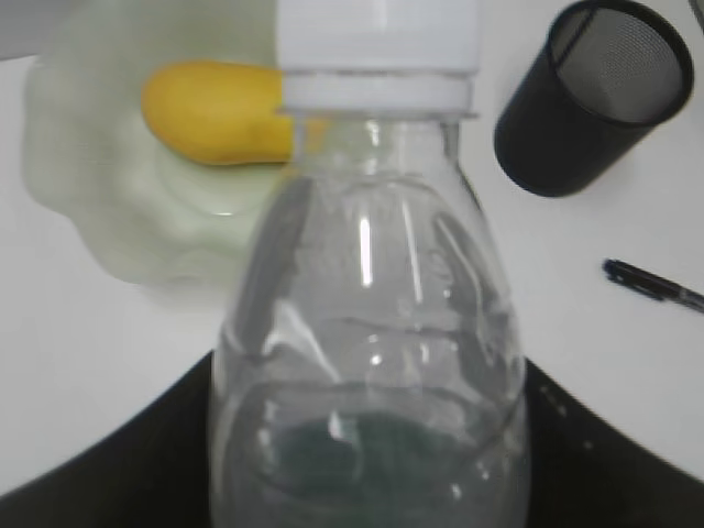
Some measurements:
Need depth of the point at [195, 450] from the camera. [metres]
0.092 m
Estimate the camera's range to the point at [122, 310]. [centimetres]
33.7 cm
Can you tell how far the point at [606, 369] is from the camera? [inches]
13.6 in
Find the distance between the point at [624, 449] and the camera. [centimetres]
8.0 cm
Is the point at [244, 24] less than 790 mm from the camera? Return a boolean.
true
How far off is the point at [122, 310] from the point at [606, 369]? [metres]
0.306 m
